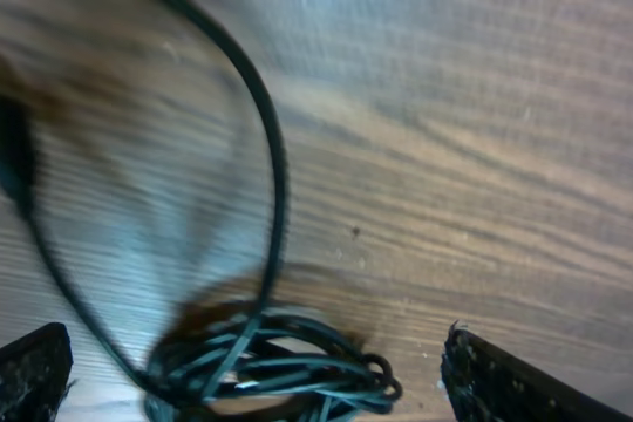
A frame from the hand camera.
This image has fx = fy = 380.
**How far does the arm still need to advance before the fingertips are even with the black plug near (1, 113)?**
Still 5.5cm.

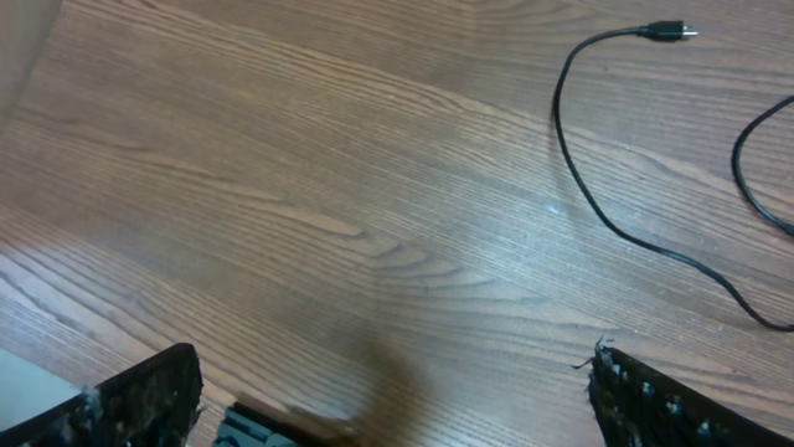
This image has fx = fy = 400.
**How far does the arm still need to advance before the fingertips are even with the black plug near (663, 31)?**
Still 35.1cm.

